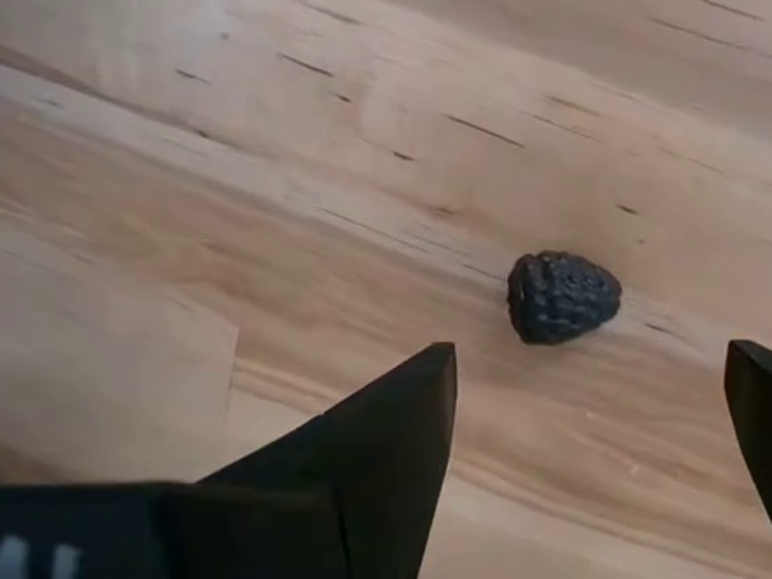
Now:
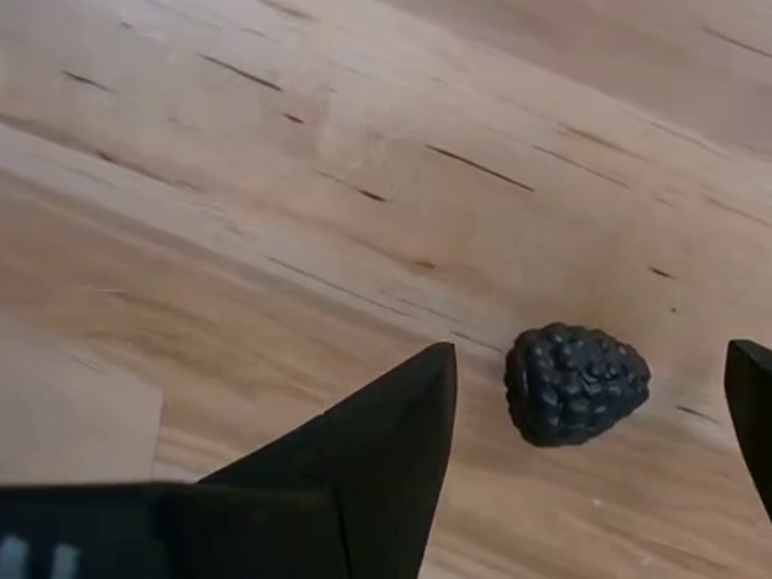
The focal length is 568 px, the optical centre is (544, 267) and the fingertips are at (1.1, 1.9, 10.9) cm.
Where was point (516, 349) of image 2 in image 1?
[514, 270]
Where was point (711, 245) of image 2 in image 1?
[669, 186]
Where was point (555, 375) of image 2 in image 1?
[543, 282]
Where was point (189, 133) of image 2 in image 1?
[264, 112]
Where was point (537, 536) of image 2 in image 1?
[542, 448]
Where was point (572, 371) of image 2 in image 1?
[556, 279]
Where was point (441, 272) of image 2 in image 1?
[455, 216]
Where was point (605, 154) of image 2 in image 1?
[579, 116]
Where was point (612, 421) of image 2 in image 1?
[592, 323]
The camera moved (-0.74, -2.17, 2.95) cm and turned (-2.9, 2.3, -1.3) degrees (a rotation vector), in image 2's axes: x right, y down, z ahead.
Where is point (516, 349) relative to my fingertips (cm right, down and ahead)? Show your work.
In image 1: (514, 270)
Lens distortion: small
Corrected for the turn = (514, 270) rotated by (2.9, -2.3, 1.3) degrees = (491, 240)
Parallax in y = 240 - 349 = -109 px
Pixels from centre = 240 - 267 = -27 px
Depth = (focal length × move down - pixels from centre × move ahead) / parallax = (568 × (-2.17) - (-27) × 2.95) / (-109) = (-1232.56 - (-79.65)) / (-109) = -1152.91 / (-109) = 10.6 cm
Right of the camera = (x - centre x) × depth / focal length = (516 - 544) × 10.6 / 568 = -0.5 cm
Down from the camera = (y - centre y) × depth / focal length = (349 - 267) × 10.6 / 568 = 1.5 cm
From the fingertips = (right, down, depth) - fingertips = (-0.5, 1.5, 10.6) - (1.1, 1.9, 10.9) = (-1.6, -0.4, -0.3) cm
Would closing now pinch that exact spot? yes
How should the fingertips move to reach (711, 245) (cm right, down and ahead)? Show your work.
In image 1: (669, 186)
Lens distortion: small
Corrected for the turn = (669, 186) rotated by (2.9, -2.3, 1.3) degrees = (648, 160)
Parallax in y = 160 - 245 = -85 px
Pixels from centre = 160 - 267 = -107 px
Depth = (focal length × move down - pixels from centre × move ahead) / parallax = (568 × (-2.17) - (-107) × 2.95) / (-85) = (-1232.56 - (-315.65)) / (-85) = -916.91 / (-85) = 10.8 cm
Right of the camera = (x - centre x) × depth / focal length = (711 - 544) × 10.8 / 568 = 3.2 cm
Down from the camera = (y - centre y) × depth / focal length = (245 - 267) × 10.8 / 568 = -0.4 cm
From the fingertips = (right, down, depth) - fingertips = (3.2, -0.4, 10.8) - (1.1, 1.9, 10.9) = (2.1, -2.3, -0.1) cm
Would closing now pinch that exact spot? no
